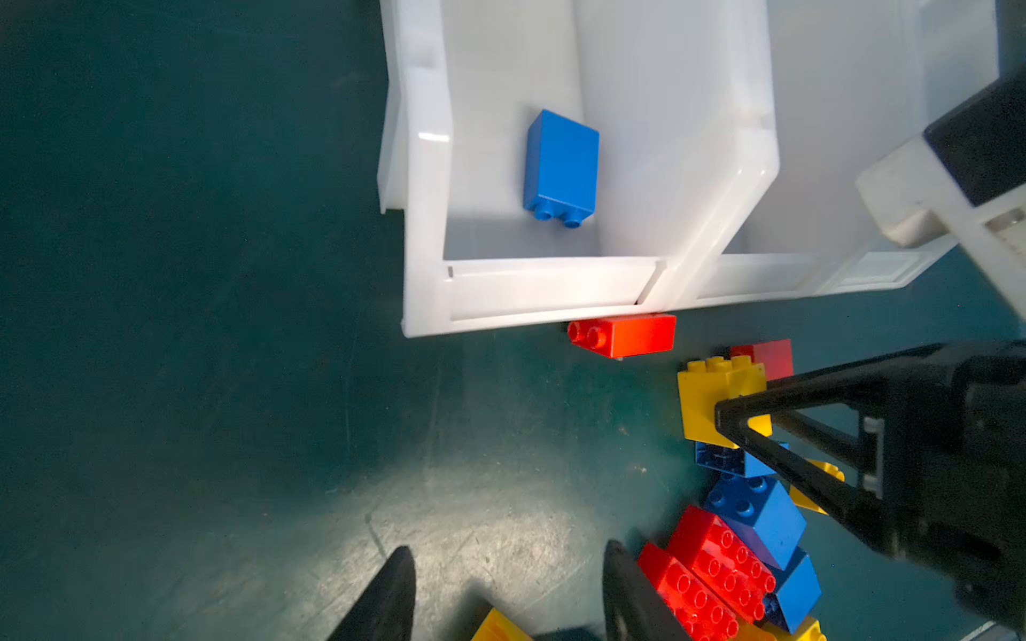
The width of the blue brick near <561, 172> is 0.035 m.
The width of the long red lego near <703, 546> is 0.031 m.
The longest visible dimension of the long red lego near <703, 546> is 0.068 m.
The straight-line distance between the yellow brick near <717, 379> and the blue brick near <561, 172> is 0.135 m.
